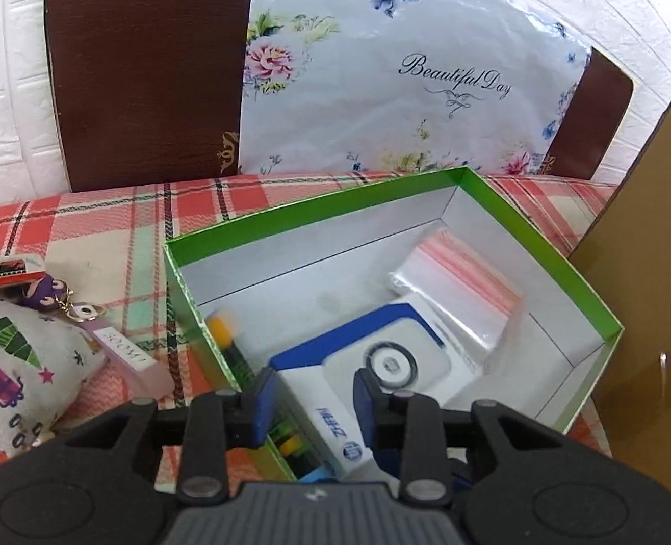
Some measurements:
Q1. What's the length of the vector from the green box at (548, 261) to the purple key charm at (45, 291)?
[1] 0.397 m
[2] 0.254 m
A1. 1

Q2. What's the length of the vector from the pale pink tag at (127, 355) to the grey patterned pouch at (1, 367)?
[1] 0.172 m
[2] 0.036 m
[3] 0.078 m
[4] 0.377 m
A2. 3

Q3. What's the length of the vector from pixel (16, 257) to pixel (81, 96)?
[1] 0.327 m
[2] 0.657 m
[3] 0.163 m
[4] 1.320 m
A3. 3

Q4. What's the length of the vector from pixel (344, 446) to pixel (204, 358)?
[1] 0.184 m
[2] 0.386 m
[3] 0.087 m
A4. 3

